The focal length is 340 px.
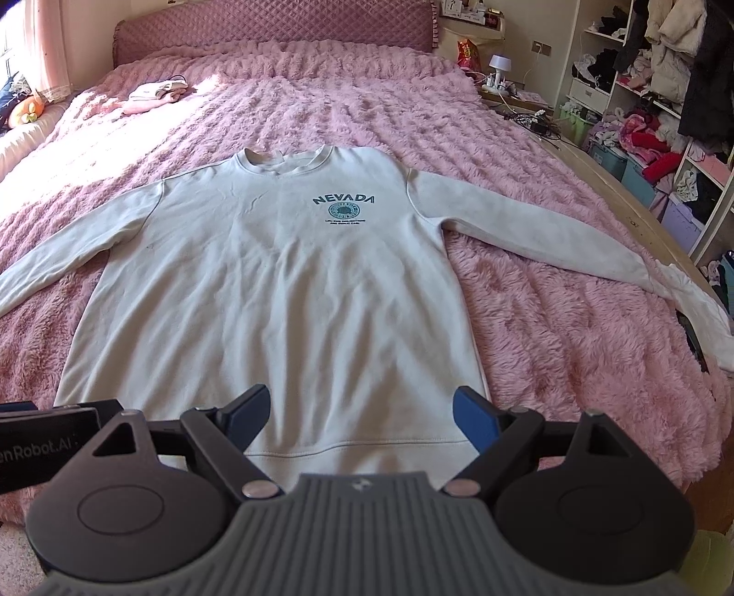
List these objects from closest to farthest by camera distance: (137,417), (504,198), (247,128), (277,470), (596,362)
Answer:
(137,417)
(277,470)
(596,362)
(504,198)
(247,128)

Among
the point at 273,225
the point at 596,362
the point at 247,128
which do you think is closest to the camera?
the point at 596,362

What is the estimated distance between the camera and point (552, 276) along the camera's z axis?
43.5 centimetres

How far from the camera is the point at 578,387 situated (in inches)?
12.67

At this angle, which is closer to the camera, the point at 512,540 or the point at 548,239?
the point at 512,540

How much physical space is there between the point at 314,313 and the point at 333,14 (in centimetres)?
198.0

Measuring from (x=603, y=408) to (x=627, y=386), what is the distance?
5.1 centimetres

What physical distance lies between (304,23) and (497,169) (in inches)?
65.42

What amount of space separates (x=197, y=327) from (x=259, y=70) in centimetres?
150.4

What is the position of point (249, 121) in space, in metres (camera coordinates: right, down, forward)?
(-0.315, -0.523, 0.822)

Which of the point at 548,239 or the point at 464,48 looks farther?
the point at 464,48

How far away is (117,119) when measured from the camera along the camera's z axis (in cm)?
93.3

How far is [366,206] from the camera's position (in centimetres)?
51.7

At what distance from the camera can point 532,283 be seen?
0.433m

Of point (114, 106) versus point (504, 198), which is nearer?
point (504, 198)

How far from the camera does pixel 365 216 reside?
1.640ft

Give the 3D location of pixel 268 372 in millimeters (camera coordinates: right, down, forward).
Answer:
(-89, 61, 316)

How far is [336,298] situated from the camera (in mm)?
384

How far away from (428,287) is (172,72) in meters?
1.780

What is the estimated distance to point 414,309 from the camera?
380 mm

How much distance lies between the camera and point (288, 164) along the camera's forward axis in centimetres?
60.4

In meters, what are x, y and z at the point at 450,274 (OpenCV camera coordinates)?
(0.109, -0.041, 0.414)

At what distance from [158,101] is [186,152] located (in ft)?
2.364
